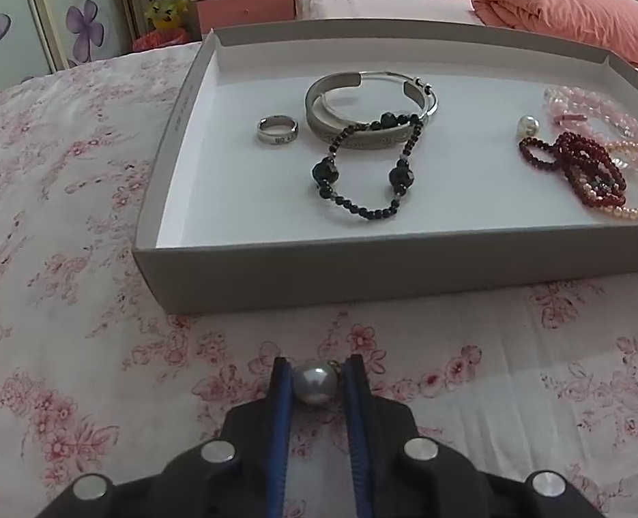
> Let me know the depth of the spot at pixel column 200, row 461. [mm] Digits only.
70
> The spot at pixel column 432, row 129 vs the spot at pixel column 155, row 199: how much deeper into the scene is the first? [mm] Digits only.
75
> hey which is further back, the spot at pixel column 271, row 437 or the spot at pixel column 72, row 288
spot at pixel column 72, row 288
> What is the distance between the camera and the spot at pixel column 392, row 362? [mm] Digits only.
132
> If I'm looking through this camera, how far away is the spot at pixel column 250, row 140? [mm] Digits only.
213
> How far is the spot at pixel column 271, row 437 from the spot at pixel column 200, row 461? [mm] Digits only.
16
